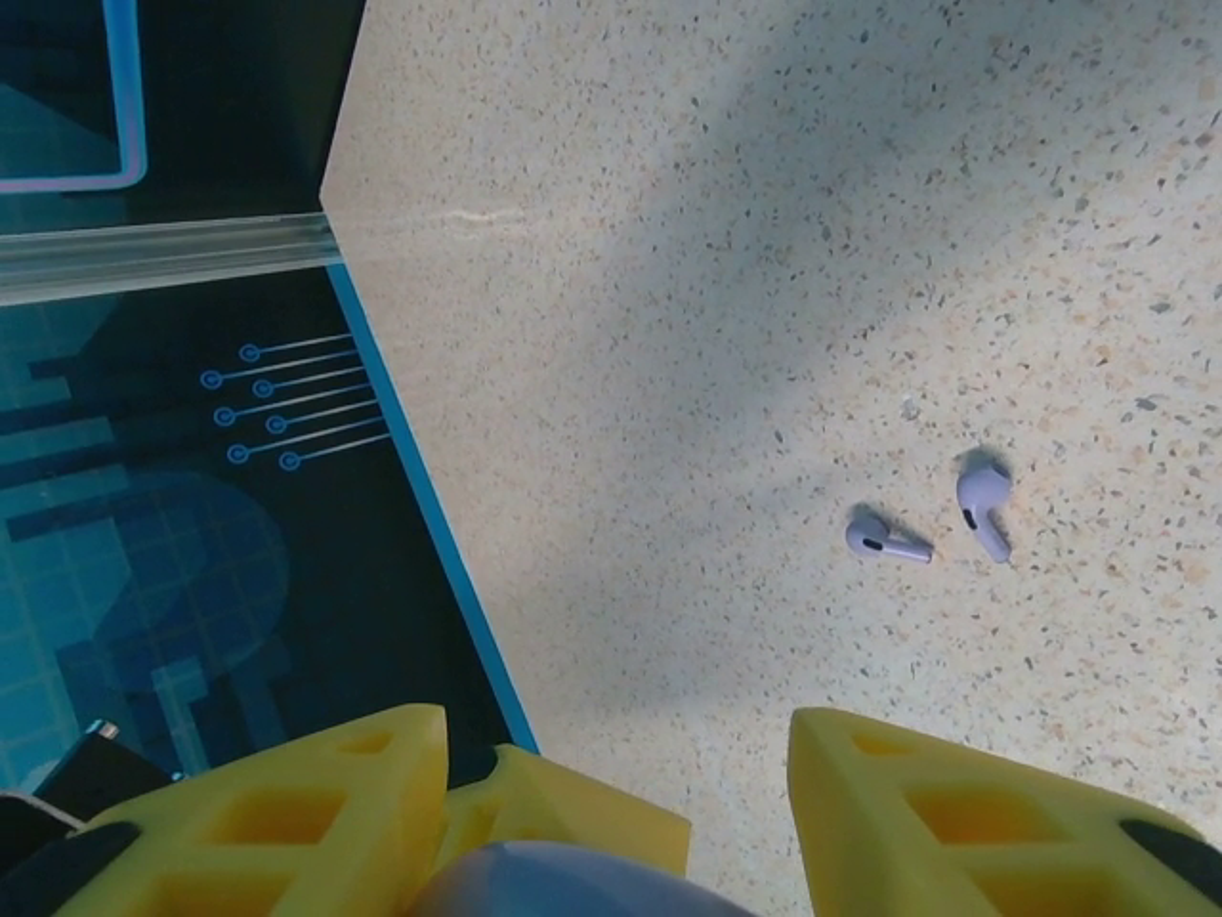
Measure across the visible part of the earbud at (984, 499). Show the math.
True span ≈ 2.6 cm
Opposite edges: (984, 467), (984, 547)
Apparent span = 547 - 467 = 80 px
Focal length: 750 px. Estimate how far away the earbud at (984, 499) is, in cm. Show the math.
Distance = focal length × true span / apparent span = 750 × 2.6 / 80 = 24.4 cm
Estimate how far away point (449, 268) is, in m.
0.521
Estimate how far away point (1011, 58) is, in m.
0.209
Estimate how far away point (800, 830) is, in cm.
9.4
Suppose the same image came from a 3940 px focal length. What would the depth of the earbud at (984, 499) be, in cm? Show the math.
Distance = focal length × true span / apparent span = 3940 × 2.6 / 80 = 128.1 cm
